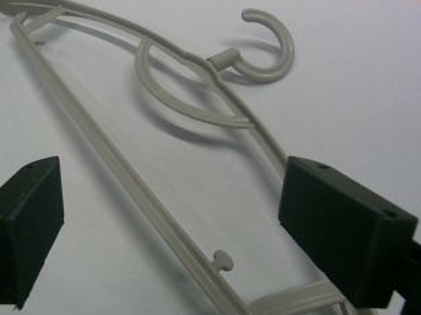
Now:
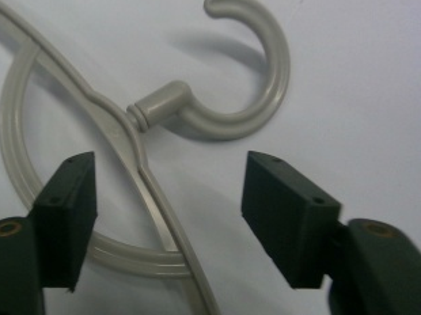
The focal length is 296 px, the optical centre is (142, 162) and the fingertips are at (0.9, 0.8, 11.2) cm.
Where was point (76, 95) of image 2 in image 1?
[176, 57]
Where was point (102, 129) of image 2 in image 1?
[190, 77]
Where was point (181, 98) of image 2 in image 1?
[235, 56]
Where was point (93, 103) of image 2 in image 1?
[185, 59]
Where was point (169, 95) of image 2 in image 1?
[229, 54]
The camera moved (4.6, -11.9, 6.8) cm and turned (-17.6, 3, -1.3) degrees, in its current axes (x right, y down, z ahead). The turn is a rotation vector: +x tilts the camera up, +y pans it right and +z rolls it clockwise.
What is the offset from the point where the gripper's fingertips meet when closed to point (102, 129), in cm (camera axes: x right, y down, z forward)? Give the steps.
Same point in image 1: (190, 77)
Lens distortion: small
With the camera's turn undone = (190, 77) rotated by (17.6, -3, 1.3) degrees = (183, -32)
Disparity in y = -32 - 129 = -161 px
Pixels from centre = -32 - 162 = -194 px
Depth = (focal length · move down - pixels from centre · move ahead) / disparity = (296 · (-11.9) - (-194) · 6.8) / (-161) = (-3522.4 - (-1319.2)) / (-161) = -2203.2 / (-161) = 13.7 cm
Right of the camera = (x - centre x) · depth / focal length = (102 - 142) · 13.7 / 296 = -1.9 cm
Down from the camera = (y - centre y) · depth / focal length = (129 - 162) · 13.7 / 296 = -1.5 cm
Offset = (right, down, depth) - fingertips = (-1.9, -1.5, 13.7) - (0.9, 0.8, 11.2) = (-2.8, -2.3, 2.5) cm
Between the fingers? no
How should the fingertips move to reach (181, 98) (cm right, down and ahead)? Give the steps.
Same point in image 1: (235, 56)
Lens distortion: small
With the camera's turn undone = (235, 56) rotated by (17.6, -3, 1.3) degrees = (237, -58)
Disparity in y = -58 - 98 = -156 px
Pixels from centre = -58 - 162 = -220 px
Depth = (focal length · move down - pixels from centre · move ahead) / disparity = (296 · (-11.9) - (-220) · 6.8) / (-156) = (-3522.4 - (-1496)) / (-156) = -2026.4 / (-156) = 13.0 cm
Right of the camera = (x - centre x) · depth / focal length = (181 - 142) · 13.0 / 296 = 1.7 cm
Down from the camera = (y - centre y) · depth / focal length = (98 - 162) · 13.0 / 296 = -2.8 cm
Offset = (right, down, depth) - fingertips = (1.7, -2.8, 13.0) - (0.9, 0.8, 11.2) = (0.8, -3.6, 1.8) cm
Between the fingers? no
